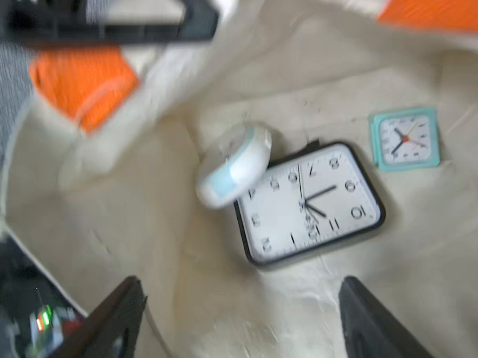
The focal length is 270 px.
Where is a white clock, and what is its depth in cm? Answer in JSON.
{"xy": [314, 203], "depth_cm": 29.9}
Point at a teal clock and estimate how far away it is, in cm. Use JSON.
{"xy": [404, 131], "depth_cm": 30.4}
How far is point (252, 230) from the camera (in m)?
0.304
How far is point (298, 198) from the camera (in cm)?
30.5
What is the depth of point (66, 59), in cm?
11.3
